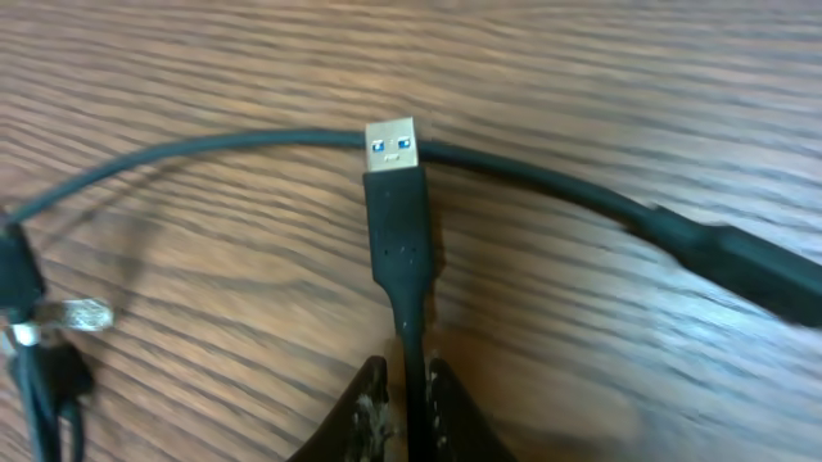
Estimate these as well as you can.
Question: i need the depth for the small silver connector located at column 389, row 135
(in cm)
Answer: I'd estimate 10.0 cm.

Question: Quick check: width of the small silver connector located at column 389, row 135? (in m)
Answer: Best guess: 0.012 m.

